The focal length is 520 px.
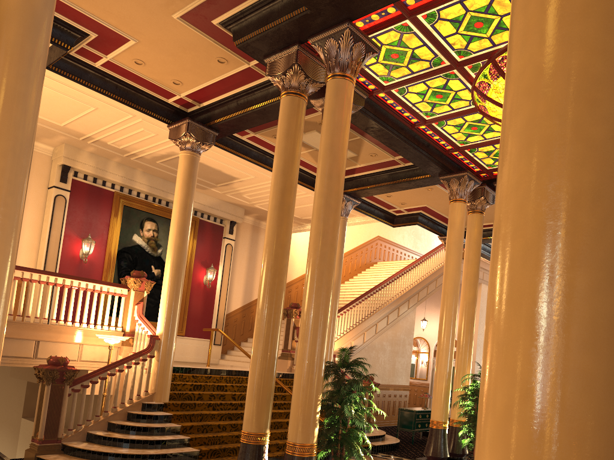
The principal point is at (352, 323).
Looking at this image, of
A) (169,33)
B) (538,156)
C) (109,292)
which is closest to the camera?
(538,156)

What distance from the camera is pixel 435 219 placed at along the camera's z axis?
14822 mm

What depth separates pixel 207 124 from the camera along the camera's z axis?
370 inches

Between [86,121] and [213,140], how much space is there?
3192mm

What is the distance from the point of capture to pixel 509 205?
1081 mm

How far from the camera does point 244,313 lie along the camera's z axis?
55.3ft

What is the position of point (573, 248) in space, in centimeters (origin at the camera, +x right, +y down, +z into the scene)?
(42, -14, 97)

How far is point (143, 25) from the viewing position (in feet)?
23.2

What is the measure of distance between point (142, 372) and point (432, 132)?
6.59 m

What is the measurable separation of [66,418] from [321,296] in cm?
798

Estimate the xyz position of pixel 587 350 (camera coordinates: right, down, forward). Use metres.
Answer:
(0.43, 0.05, 0.95)

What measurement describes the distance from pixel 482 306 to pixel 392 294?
21.9ft

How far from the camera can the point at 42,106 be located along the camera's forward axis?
398 inches

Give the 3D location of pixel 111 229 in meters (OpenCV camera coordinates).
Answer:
(-6.00, -2.35, 13.14)

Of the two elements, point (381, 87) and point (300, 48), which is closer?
point (300, 48)

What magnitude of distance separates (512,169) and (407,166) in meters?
10.5

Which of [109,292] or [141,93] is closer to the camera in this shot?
[141,93]

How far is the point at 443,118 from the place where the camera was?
884 cm

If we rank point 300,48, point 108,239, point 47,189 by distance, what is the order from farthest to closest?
point 108,239, point 47,189, point 300,48

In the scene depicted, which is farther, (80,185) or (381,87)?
(80,185)

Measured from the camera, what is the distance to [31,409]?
12.1 metres

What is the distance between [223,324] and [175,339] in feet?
21.8

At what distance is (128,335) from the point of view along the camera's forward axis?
981cm
